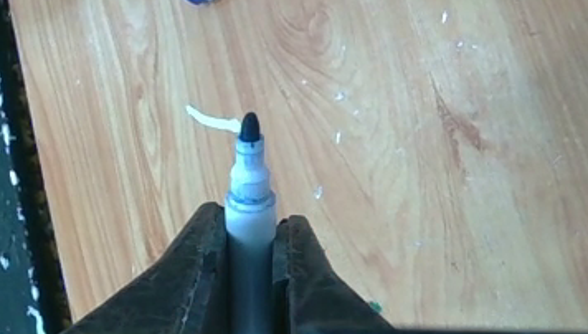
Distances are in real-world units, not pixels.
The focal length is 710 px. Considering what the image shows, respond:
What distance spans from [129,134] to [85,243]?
0.185 feet

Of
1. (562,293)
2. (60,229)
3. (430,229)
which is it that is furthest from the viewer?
(60,229)

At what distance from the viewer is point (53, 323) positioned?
0.341 m

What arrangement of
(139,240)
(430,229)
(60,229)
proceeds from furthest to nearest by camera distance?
1. (60,229)
2. (139,240)
3. (430,229)

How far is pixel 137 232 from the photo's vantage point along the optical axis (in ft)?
0.999

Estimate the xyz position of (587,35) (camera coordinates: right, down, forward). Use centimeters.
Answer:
(8.4, -3.8, 20.3)

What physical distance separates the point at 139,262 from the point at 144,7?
0.359ft

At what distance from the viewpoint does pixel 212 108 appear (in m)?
0.281

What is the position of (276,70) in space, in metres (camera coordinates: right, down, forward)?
(-0.007, -0.036, 0.264)

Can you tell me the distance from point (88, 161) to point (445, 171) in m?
0.171

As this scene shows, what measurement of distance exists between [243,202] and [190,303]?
0.101ft

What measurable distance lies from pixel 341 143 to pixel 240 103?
47 millimetres

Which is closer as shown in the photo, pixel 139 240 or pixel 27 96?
pixel 139 240

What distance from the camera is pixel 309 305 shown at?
9.4 cm

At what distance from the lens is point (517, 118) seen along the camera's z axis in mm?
214

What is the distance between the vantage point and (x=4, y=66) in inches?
14.40

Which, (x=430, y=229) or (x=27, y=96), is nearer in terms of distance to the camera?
(x=430, y=229)

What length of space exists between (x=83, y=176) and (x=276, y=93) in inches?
4.44

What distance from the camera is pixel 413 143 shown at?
233 millimetres

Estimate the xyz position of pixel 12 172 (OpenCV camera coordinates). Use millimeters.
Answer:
(-142, 3, 355)

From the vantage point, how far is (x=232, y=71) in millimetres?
276

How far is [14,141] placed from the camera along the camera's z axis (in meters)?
0.357
